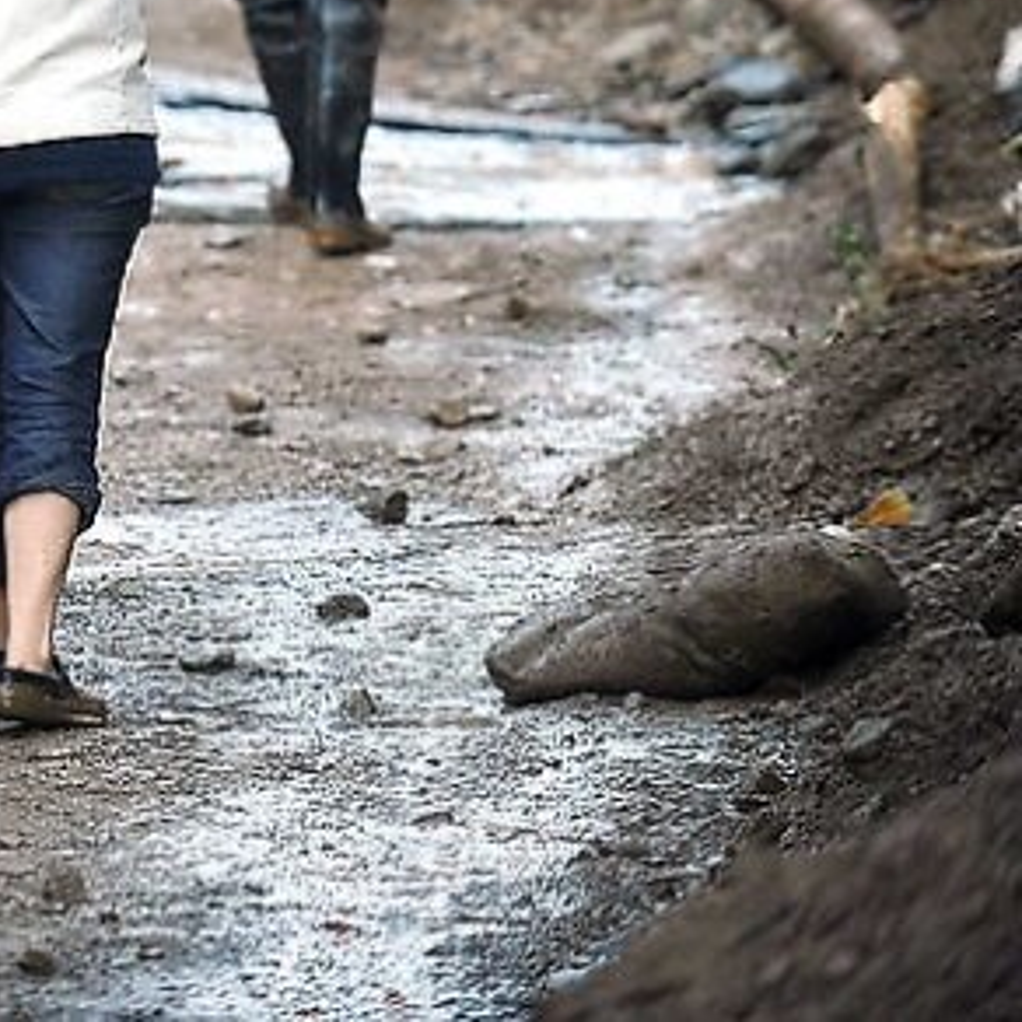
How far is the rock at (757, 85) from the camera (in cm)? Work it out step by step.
Opposite edges: (697, 96), (806, 88)
Actual span ≈ 34.4 cm
Span in pixels = √((806 − 697)² + (96 − 88)²) = 109 px
Focal length ≈ 7510 px
Distance = focal length × actual span / span in pixels = 7510 × 34.4 / 109 = 2370.1 cm
